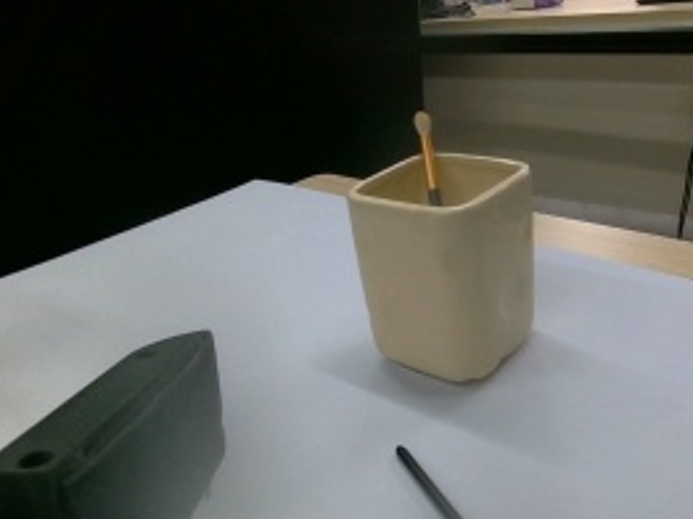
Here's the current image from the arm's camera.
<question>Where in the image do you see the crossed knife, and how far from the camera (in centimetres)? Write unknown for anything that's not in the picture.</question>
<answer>unknown</answer>
